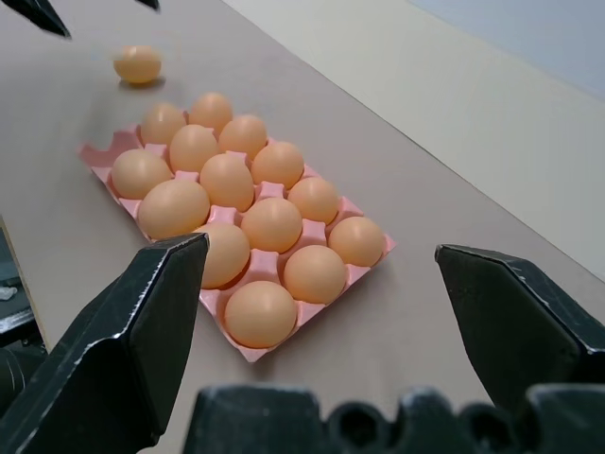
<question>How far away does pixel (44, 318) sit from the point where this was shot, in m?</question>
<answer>about 0.227 m</answer>
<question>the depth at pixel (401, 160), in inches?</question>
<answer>about 15.3 in</answer>
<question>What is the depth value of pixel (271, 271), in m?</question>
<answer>about 0.238 m</answer>
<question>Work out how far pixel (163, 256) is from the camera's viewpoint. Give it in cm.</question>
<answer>about 7.2 cm</answer>
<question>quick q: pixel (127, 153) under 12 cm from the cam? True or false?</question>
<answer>false</answer>
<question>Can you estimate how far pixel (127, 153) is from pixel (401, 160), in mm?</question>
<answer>about 261 mm</answer>
